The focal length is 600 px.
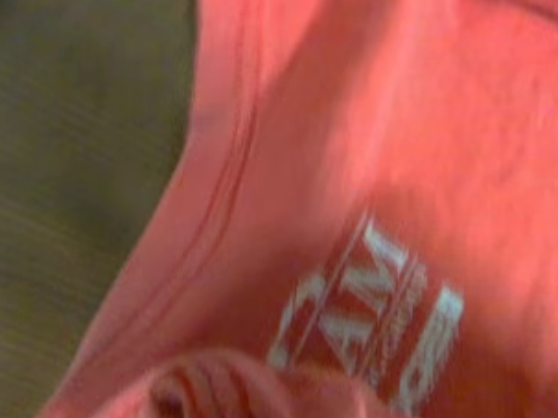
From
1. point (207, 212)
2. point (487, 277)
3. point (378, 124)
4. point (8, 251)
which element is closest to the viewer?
point (8, 251)

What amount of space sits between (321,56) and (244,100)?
0.118 ft

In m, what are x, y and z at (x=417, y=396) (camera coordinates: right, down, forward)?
(0.055, 0.075, 0.234)

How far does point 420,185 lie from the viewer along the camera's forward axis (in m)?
0.250

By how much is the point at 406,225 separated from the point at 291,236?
0.183 feet

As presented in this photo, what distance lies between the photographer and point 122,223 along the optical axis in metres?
0.195

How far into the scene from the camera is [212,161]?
0.207 meters

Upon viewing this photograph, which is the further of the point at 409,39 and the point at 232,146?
the point at 409,39

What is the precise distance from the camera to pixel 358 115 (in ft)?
0.747

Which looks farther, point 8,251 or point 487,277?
point 487,277

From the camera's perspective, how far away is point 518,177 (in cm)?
27.3

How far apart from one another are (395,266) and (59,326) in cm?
12.7

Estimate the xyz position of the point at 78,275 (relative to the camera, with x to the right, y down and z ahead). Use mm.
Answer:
(-63, 21, 188)

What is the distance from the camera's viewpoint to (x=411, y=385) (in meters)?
0.233

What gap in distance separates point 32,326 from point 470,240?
17.7 centimetres

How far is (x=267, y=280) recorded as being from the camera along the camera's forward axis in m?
0.210

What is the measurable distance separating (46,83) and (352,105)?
106 millimetres

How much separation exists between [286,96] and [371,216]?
5.7cm

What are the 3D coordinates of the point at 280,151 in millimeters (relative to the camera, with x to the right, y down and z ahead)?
(1, -20, 215)

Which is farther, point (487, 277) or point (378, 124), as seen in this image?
point (487, 277)

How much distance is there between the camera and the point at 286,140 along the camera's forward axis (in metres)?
0.217

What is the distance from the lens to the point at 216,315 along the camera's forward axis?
20.0 centimetres

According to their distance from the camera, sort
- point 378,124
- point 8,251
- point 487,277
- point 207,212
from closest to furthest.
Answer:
point 8,251 → point 207,212 → point 378,124 → point 487,277
